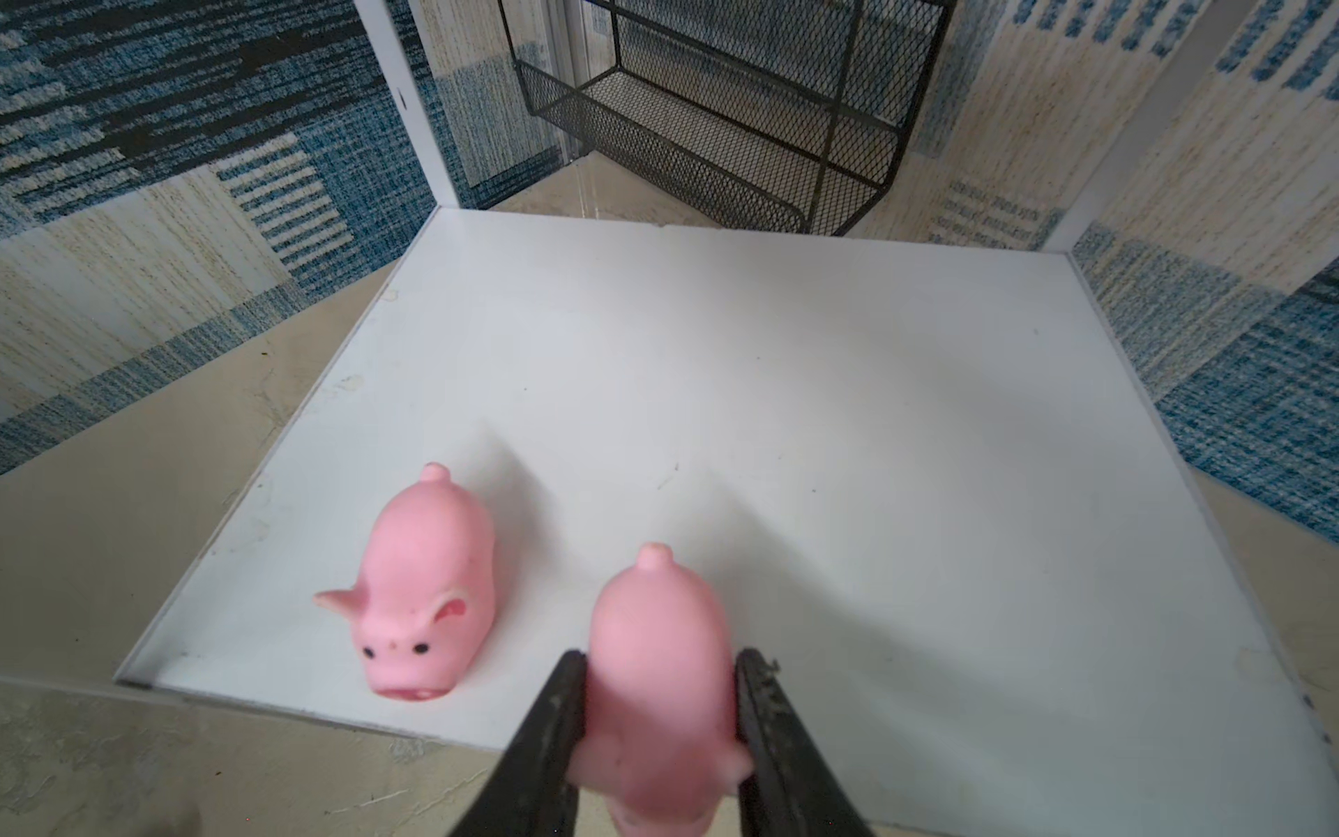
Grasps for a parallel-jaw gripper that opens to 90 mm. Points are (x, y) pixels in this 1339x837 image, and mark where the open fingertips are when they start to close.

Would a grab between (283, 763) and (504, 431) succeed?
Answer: Yes

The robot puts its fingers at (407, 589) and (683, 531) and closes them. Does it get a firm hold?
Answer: No

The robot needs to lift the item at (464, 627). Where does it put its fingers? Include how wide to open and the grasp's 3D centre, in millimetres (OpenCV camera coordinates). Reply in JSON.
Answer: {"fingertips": [[355, 556], [539, 626]], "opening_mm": 56, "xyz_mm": [-57, 44, 123]}

